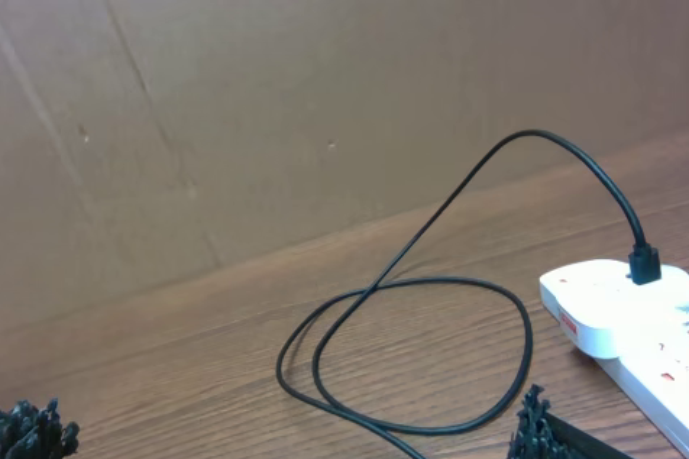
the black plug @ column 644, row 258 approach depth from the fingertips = 0.174 m
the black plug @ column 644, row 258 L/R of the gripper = right
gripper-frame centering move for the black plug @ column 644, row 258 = 0.204 m right; 0.040 m down
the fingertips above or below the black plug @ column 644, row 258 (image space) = below
